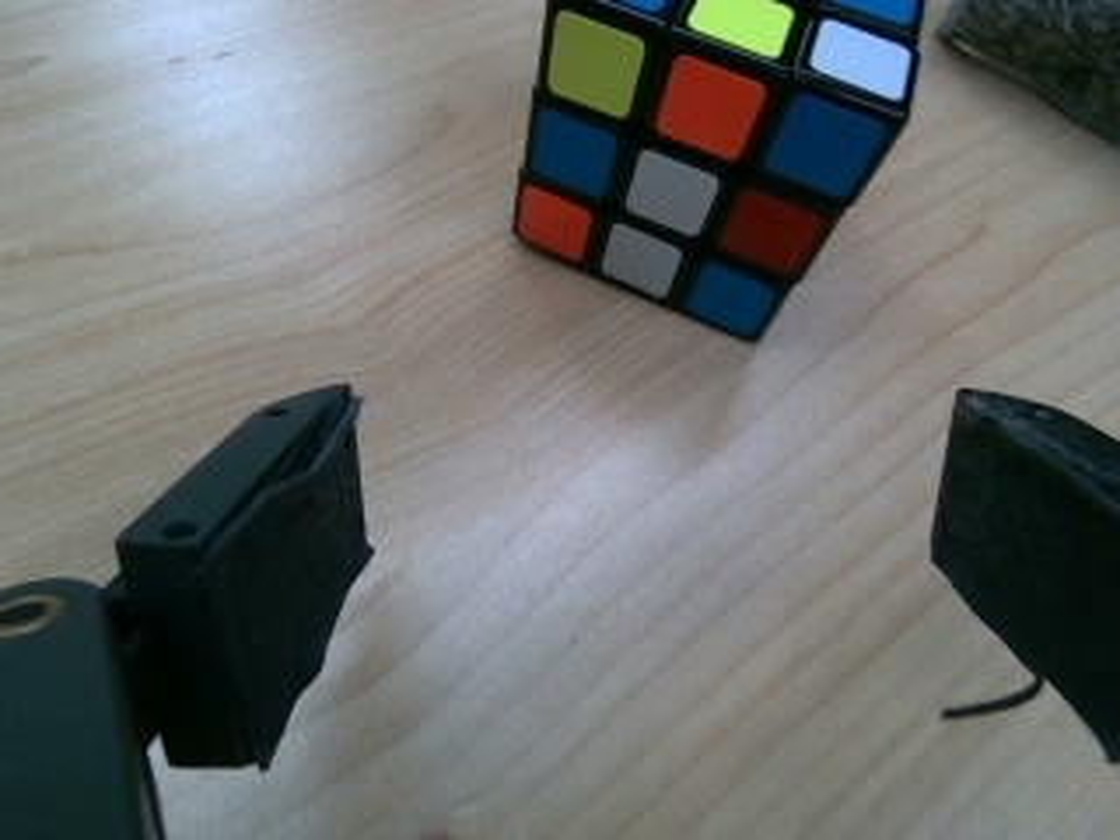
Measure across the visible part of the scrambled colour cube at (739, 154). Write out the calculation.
Physical span ≈ 5.7 cm
Opposite edges: (528, 119), (870, 176)
Apparent span = √((870 − 528)² + (176 − 119)²) = 347 px
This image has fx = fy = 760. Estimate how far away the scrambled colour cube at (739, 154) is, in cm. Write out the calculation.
Distance from the camera = focal length × physical span ÷ apparent span = 760 × 5.7 ÷ 347 = 12.5 cm
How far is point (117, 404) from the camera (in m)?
0.133
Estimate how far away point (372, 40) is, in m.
0.192
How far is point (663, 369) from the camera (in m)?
0.150
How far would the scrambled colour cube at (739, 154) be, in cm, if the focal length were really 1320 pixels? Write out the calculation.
Distance from the camera = focal length × physical span ÷ apparent span = 1320 × 5.7 ÷ 347 = 21.7 cm
